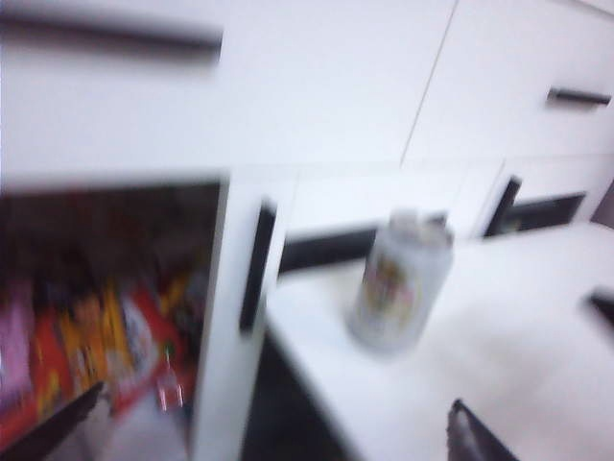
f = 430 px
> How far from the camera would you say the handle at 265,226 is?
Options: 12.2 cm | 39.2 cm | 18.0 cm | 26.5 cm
39.2 cm
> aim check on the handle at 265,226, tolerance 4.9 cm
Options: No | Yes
No
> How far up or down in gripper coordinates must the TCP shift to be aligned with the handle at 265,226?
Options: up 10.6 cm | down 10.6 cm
down 10.6 cm
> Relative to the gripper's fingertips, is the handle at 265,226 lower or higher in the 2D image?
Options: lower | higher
higher
